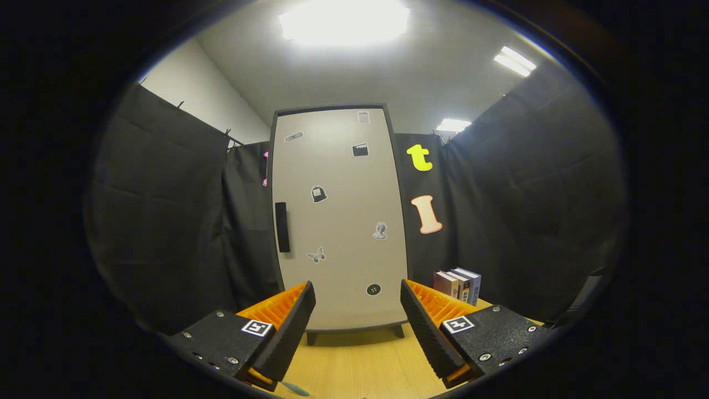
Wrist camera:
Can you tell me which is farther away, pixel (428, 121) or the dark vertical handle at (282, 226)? Pixel (428, 121)
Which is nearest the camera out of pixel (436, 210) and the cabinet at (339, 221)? The cabinet at (339, 221)
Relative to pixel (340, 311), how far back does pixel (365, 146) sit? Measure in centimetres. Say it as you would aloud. Eight centimetres
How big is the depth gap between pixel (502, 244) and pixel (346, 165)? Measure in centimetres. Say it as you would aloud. Twenty-three centimetres
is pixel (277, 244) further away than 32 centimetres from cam Yes
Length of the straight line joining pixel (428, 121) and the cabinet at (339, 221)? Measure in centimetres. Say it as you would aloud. Two hundred ninety-six centimetres
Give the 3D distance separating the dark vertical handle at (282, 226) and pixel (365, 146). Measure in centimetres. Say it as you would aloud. Thirty-four centimetres
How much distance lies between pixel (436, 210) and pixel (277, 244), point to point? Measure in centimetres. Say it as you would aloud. One hundred twenty-three centimetres
